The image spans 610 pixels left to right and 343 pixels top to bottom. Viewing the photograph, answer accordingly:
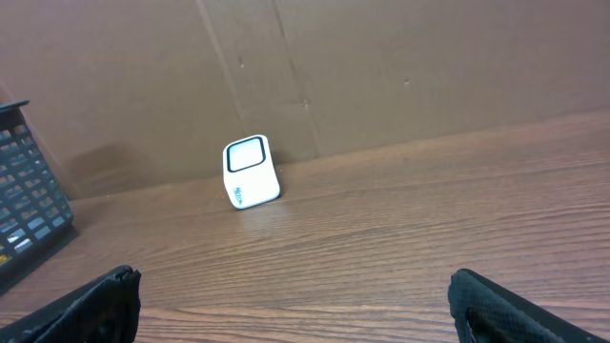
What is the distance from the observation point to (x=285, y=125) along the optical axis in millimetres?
645

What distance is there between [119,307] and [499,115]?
61.9 cm

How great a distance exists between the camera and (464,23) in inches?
19.19

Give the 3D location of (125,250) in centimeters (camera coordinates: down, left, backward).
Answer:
(14.1, 31.1, -53.9)

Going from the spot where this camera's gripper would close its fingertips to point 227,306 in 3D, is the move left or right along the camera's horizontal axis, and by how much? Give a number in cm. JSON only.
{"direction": "left", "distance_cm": 8.6}

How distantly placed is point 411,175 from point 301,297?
26.5 centimetres

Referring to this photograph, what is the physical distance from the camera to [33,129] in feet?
2.697

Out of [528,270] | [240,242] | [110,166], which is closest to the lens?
[528,270]

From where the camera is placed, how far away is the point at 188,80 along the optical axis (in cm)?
64.7

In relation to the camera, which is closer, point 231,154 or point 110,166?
point 231,154

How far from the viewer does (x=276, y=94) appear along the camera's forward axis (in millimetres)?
618

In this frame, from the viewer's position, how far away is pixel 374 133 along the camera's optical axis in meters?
0.610

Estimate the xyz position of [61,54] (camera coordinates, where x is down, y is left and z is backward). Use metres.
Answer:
(-0.260, 0.544, -0.691)

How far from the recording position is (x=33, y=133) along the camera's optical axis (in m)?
0.830

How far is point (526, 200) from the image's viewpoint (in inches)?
14.36

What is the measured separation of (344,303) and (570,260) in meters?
0.211

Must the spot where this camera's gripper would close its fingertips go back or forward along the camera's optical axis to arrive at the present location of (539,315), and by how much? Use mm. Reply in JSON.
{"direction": "back", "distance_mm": 30}

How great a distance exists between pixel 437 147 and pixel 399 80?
0.137 m

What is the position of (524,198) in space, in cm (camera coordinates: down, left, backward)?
(3.4, -26.7, -36.7)

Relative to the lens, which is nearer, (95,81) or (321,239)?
(321,239)

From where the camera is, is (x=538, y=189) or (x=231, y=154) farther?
(x=231, y=154)

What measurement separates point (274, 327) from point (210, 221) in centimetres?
28.0

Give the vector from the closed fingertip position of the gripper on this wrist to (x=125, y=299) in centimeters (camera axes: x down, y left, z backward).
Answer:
(0.2, 5.0, 0.7)

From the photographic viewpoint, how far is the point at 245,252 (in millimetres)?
432

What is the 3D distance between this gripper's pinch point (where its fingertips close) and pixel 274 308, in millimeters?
263

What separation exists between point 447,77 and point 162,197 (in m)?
0.642

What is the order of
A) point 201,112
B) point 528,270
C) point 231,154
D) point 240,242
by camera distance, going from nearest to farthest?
1. point 528,270
2. point 240,242
3. point 231,154
4. point 201,112
